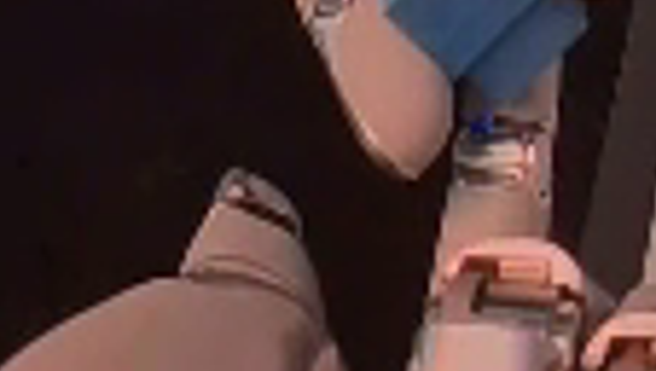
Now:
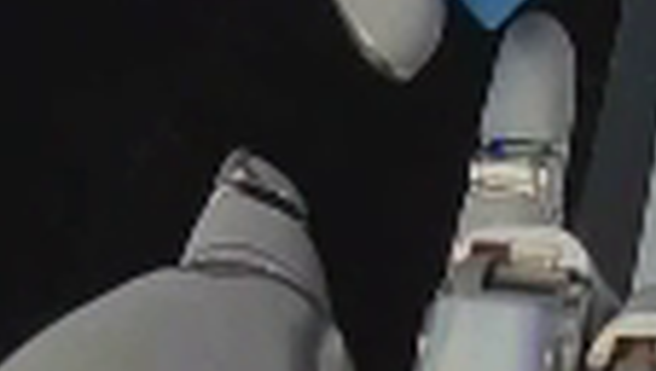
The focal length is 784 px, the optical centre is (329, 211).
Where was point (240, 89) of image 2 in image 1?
[241, 121]
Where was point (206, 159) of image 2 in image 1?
[204, 179]
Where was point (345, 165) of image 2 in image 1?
[344, 197]
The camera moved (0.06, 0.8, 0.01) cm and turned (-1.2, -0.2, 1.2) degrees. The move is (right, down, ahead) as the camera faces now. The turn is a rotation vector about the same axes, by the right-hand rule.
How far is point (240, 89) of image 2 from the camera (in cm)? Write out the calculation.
Match in image 1: (241, 121)
Lens distortion: too large to triangulate
Depth by eye ≈ 72.8 cm
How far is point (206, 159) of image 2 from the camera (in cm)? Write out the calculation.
Match in image 1: (204, 179)
Lens distortion: too large to triangulate
Depth by eye ≈ 69.9 cm
